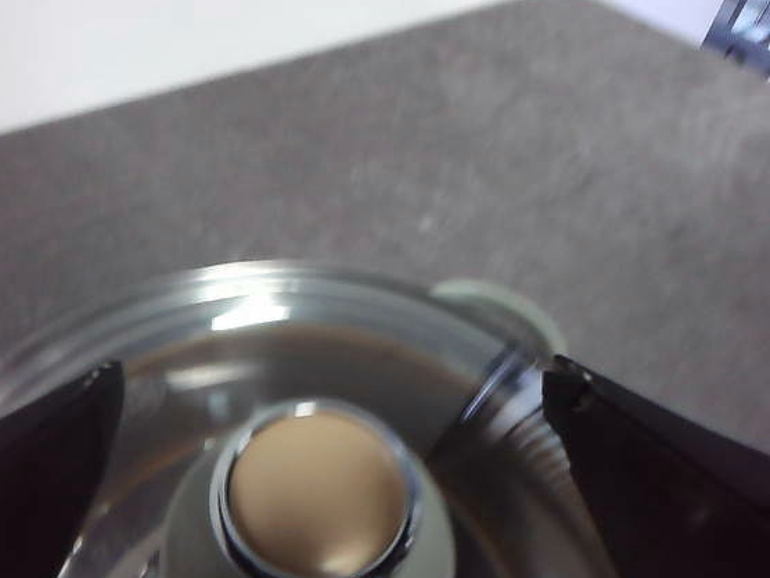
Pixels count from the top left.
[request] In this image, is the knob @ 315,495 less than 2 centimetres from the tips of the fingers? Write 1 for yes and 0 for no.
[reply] 0
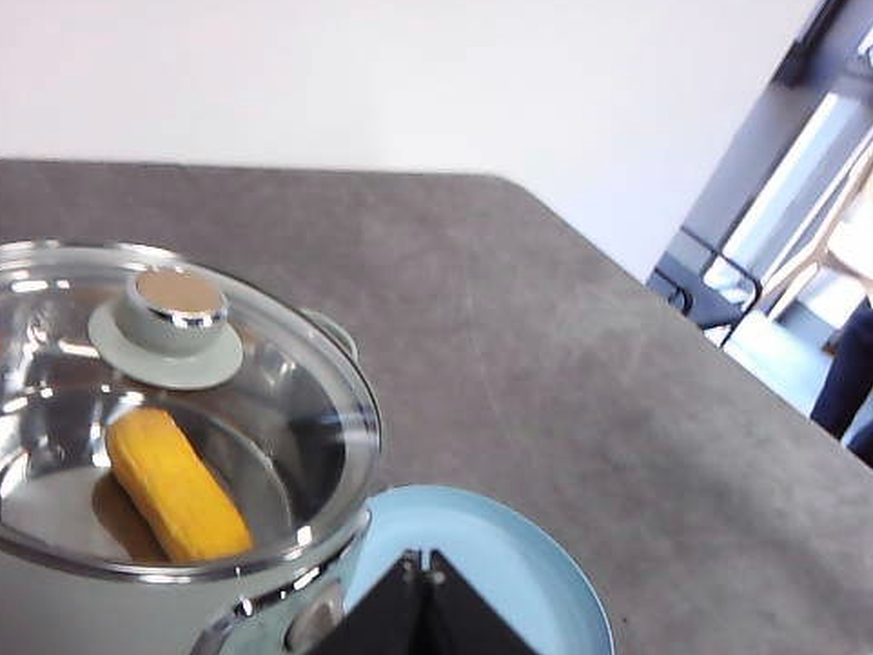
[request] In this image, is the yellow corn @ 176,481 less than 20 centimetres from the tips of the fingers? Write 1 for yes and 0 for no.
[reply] 0
